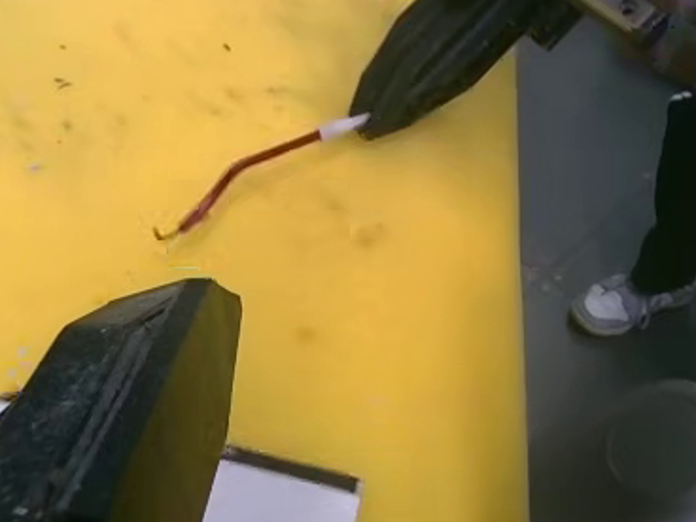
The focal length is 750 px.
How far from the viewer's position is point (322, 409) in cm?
17.4

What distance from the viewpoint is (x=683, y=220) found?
3.356 ft

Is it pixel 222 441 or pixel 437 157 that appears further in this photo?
pixel 437 157

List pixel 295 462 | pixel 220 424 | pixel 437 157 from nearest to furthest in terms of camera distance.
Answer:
pixel 220 424, pixel 295 462, pixel 437 157

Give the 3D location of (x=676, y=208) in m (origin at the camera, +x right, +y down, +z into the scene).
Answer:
(0.466, -0.073, 1.020)

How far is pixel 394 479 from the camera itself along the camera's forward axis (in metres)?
0.16

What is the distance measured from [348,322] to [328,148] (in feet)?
0.24

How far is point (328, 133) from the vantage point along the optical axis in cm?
24.3

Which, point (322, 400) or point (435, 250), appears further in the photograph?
point (435, 250)

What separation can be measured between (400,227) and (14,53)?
0.15 m

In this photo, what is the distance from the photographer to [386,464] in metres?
0.17

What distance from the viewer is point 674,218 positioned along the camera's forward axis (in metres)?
1.03

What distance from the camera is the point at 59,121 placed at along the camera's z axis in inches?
9.53

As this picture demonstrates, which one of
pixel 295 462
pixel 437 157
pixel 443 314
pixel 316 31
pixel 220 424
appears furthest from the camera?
pixel 316 31

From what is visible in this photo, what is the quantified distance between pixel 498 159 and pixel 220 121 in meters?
0.09

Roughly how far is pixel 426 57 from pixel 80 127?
112mm

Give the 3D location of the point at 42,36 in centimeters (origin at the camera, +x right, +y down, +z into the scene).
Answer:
(-11.0, -8.1, 27.7)

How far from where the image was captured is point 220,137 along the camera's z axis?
0.24 meters

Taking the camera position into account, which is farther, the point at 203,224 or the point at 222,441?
the point at 203,224

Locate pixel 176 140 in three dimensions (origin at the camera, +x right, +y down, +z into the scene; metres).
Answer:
(-0.054, -0.038, 0.241)

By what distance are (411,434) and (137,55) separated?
179 millimetres

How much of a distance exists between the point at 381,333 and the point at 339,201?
5.1cm

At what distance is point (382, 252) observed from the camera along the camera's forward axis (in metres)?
0.21
